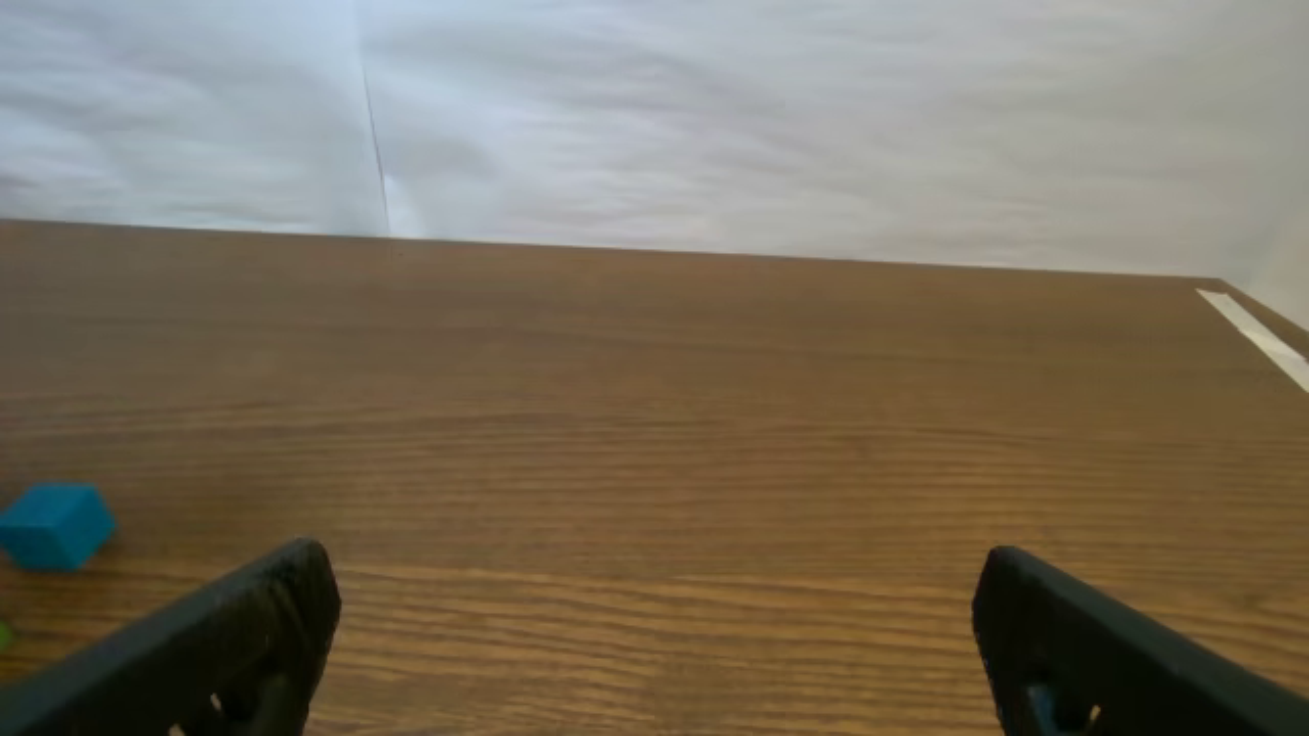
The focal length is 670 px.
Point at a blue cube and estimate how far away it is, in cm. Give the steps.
Pixel: (54, 524)
Edge pixels: (58, 485), (58, 571)
Apparent span = 571 - 485 = 86 px
Real span: about 3.8 cm
Depth = focal length * real span / apparent span = 670 * 3.8 / 86 = 29.6 cm
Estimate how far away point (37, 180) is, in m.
0.607
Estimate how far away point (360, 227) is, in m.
0.631
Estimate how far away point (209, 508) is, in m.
0.336
